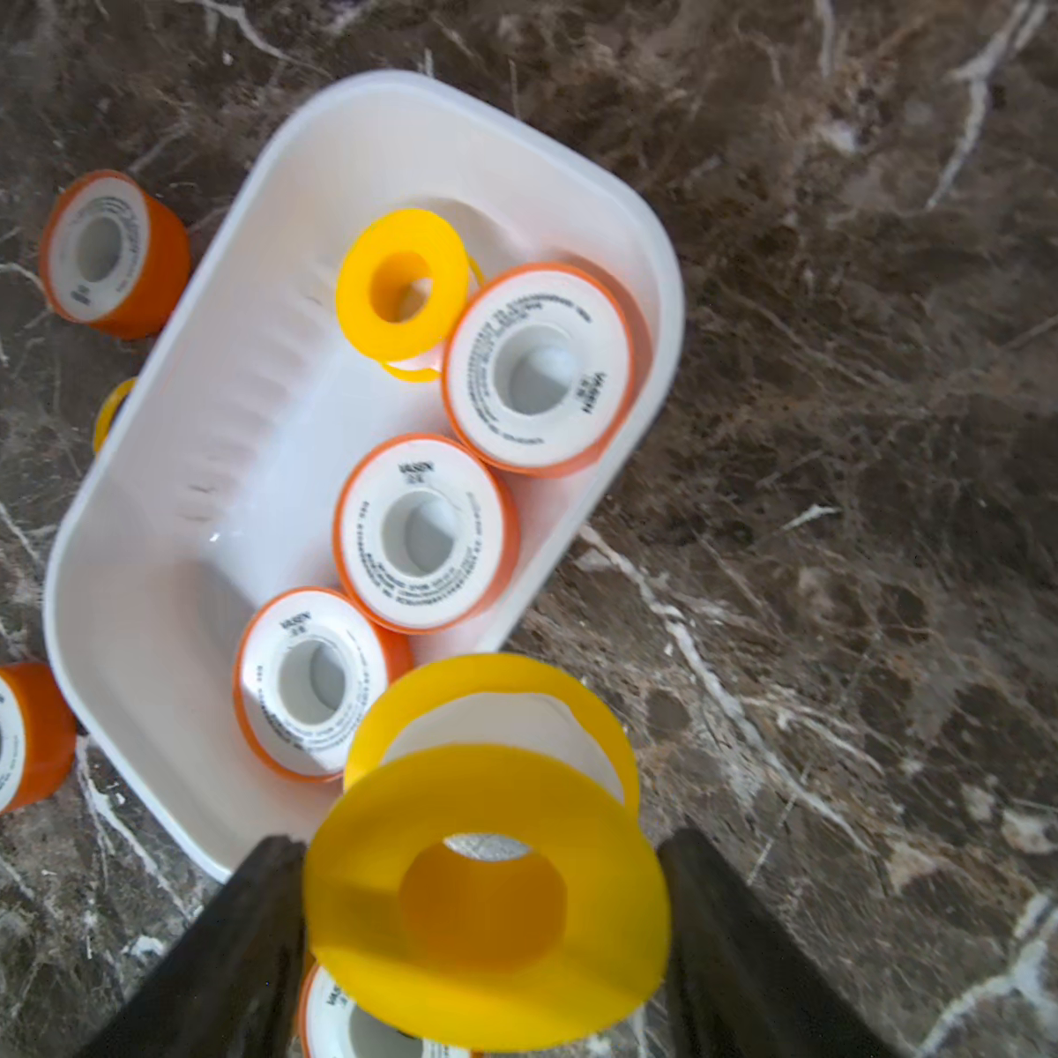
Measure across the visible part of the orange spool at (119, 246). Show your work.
True size ≈ 6.7 cm
Edge pixels: (84, 323), (145, 191)
Size in the image = sqrt((145 - 84)^2 + (323 - 191)^2) = 145 px
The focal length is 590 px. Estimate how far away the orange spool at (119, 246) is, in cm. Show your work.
Depth = focal length * true size / size in the image = 590 * 6.7 / 145 = 27.3 cm
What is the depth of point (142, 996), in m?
0.063
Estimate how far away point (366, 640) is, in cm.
23.0
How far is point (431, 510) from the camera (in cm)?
23.2
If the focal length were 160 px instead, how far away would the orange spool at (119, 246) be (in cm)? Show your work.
Depth = focal length * true size / size in the image = 160 * 6.7 / 145 = 7.4 cm
